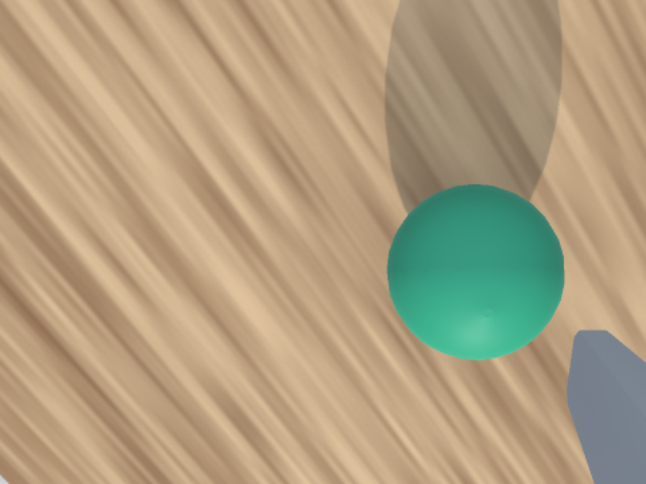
please estimate depth for the spot at pixel (69, 231)
A rough figure will do. Use a full sentence.
Answer: In this image, the depth of the spot at pixel (69, 231) is roughly 20 centimetres.
does the camera sit more than 42 centimetres from the spot at pixel (335, 429)
Answer: no
How far off is the ball seen at (475, 272) from whoever took this picture? A rough figure will do. Use a full sentence.
Answer: The z-distance from the camera to the ball seen at (475, 272) is 16 centimetres.
Distance of the spot at pixel (224, 4) from the lens? A rough figure will do. Use a full sentence.
Answer: The distance from the camera to the spot at pixel (224, 4) comes out to 17 centimetres.
Please report the distance between the lens and the spot at pixel (470, 313). A rough figure will do. Use a full sentence.
Answer: As far as I can tell, the spot at pixel (470, 313) is 16 centimetres from the camera.
Check: the spot at pixel (330, 332) nearer than 16 centimetres to camera?
Answer: no
What depth does the camera see the spot at pixel (419, 408) at? A rough figure will do. Use a full sentence.
Answer: From the viewpoint of this photo, the spot at pixel (419, 408) is 21 centimetres away.
